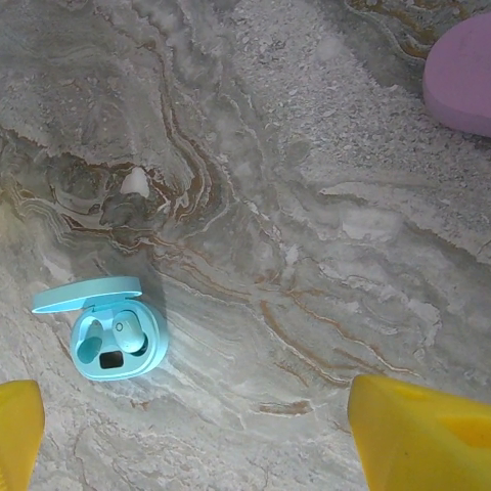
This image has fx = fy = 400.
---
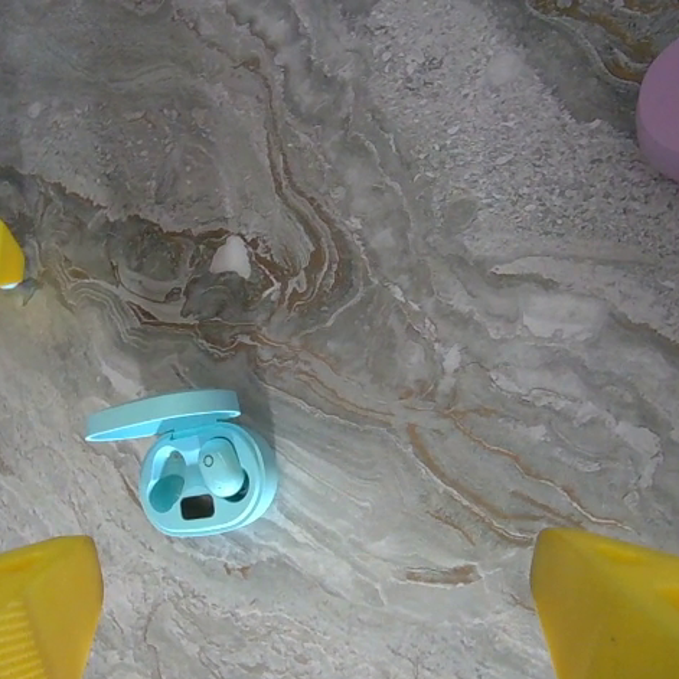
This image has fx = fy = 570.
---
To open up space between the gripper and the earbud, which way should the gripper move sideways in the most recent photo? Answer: right
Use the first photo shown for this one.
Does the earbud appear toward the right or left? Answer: left
